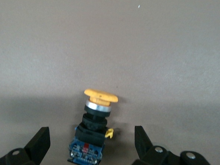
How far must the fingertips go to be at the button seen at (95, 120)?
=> Something like 17 millimeters.
